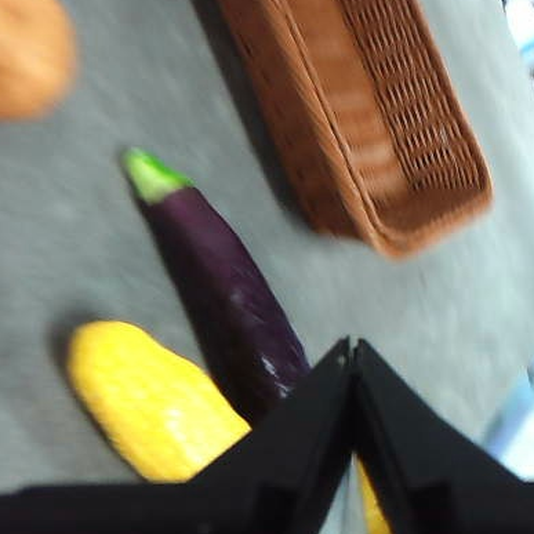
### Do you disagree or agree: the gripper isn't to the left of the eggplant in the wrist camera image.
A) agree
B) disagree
A

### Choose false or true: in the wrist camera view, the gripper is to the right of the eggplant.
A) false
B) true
B

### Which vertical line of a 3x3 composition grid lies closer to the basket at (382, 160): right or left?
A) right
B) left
A

